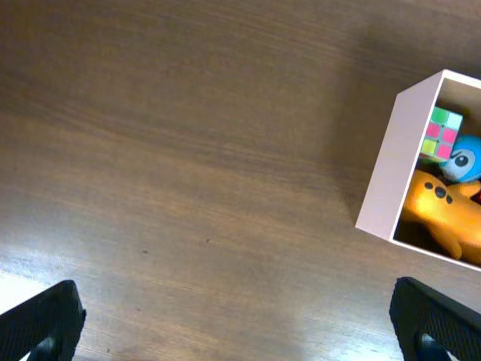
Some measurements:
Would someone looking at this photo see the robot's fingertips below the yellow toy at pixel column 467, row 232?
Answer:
yes
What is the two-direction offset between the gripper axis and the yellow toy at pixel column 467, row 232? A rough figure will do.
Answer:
right: 0.26 m / down: 0.14 m
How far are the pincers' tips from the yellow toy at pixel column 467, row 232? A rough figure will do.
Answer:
0.37 m
